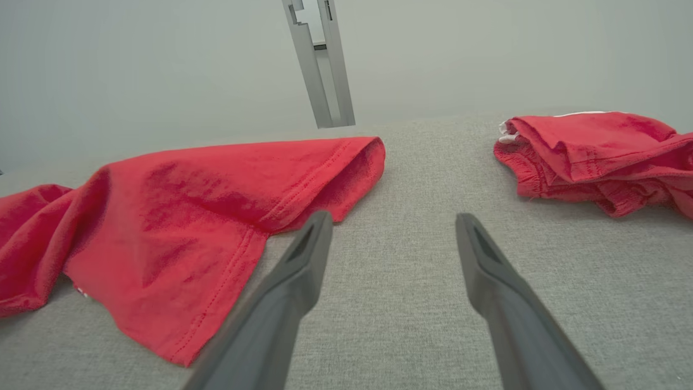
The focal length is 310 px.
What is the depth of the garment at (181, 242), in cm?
20.7
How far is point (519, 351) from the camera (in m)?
0.065
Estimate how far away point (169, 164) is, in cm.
21.6
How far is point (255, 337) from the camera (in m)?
0.063
